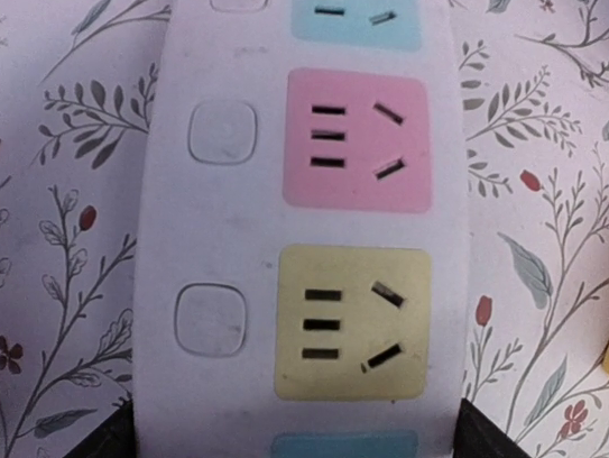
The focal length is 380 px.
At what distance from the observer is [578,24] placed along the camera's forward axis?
13.3cm

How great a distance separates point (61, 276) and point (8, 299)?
0.081ft

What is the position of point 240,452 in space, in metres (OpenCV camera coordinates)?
(-0.014, 0.049, 0.074)

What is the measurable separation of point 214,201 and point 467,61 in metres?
0.106

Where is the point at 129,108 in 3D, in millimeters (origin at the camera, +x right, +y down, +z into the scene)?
(-57, -39, 112)

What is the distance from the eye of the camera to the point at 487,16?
127 millimetres

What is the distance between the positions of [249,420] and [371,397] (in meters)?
0.027

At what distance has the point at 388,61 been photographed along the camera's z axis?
3.42 inches

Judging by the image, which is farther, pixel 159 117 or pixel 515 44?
pixel 515 44

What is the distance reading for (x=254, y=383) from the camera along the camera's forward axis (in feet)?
0.250

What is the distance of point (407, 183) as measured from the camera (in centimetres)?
8.4

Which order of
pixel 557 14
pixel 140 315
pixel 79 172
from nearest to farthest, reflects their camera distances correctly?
pixel 140 315 → pixel 79 172 → pixel 557 14

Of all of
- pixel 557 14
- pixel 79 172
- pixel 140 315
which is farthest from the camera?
pixel 557 14

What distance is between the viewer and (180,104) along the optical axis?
8.3cm

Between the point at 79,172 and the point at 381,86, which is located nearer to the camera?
the point at 381,86

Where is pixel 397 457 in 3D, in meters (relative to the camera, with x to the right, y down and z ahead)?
(0.022, 0.053, 0.076)

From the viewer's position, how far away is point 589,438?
0.110m

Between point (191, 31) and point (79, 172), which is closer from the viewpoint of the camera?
point (191, 31)

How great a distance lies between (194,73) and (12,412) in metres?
0.127

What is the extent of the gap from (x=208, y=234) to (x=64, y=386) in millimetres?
78

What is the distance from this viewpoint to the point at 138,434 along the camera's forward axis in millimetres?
73

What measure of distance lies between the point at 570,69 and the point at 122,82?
17.8 cm

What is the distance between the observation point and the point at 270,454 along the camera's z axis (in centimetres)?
7.4
